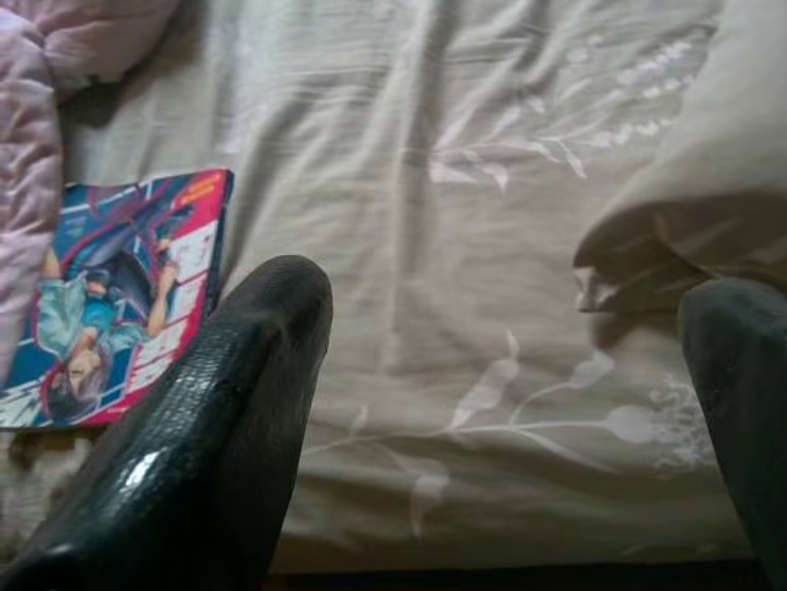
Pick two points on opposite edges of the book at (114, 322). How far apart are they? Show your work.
Actual size ≈ 20.7 cm
Opposite edges: (81, 423), (163, 179)
Apparent size = sqrt((163 - 81)^2 + (423 - 179)^2) = 257 px
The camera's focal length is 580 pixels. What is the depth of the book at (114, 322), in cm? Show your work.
Depth = focal length * actual size / apparent size = 580 * 20.7 / 257 = 46.7 cm
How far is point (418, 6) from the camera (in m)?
0.53
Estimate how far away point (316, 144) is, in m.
0.49
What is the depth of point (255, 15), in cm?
57.4
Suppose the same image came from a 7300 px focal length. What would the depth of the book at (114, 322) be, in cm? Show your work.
Depth = focal length * actual size / apparent size = 7300 * 20.7 / 257 = 588.0 cm
